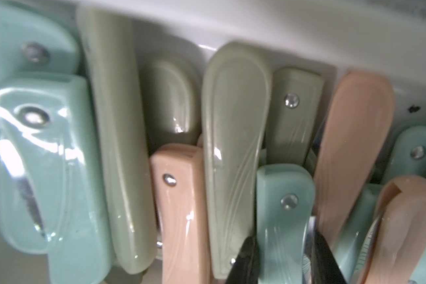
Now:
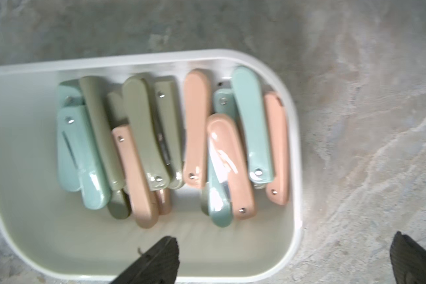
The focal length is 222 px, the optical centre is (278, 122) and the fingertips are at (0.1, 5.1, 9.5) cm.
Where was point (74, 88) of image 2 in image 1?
[51, 24]
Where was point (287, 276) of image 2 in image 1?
out of view
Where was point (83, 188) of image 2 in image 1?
[53, 257]
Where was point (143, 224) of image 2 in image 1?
out of view
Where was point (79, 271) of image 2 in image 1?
out of view
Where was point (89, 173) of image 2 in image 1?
[74, 233]
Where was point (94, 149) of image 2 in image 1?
[97, 188]
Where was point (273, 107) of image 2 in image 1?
out of view
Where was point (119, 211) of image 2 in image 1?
[127, 281]
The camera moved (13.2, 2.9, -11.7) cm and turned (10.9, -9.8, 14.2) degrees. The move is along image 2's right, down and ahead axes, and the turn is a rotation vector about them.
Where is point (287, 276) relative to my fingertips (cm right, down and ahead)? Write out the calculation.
Same point in image 1: out of view, so can't triangulate
Depth by eye ≈ 25.4 cm
Right of the camera ≈ 0.9 cm
Down from the camera ≈ 16.5 cm
From the fingertips = (right, down, depth) - fingertips = (0.9, 16.5, 25.4) - (0.1, 5.1, 9.5) = (0.8, 11.4, 15.9) cm
Would the fingertips close on that exact spot? no
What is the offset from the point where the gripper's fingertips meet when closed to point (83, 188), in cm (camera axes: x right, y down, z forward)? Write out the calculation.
Same point in image 1: (53, 257)
Lens distortion: small
Corrected for the turn = (53, 257) rotated by (-10.9, 9.8, -14.2) degrees = (134, 348)
Shift in y = 348 - 188 = 160 px
Pixels from centre = 348 - 122 = 226 px
Depth = (focal length × move down - pixels from centre × move ahead) / shift = (222 × 2.9 - 226 × (-11.7)) / 160 = (643.8 - (-2644.2)) / 160 = 3288 / 160 = 20.6 cm
Right of the camera ≈ -18.2 cm
Down from the camera ≈ 5.8 cm
From the fingertips = (right, down, depth) - fingertips = (-18.2, 5.8, 20.6) - (0.1, 5.1, 9.5) = (-18.3, 0.7, 11.1) cm
Would the fingertips close on that exact spot? no
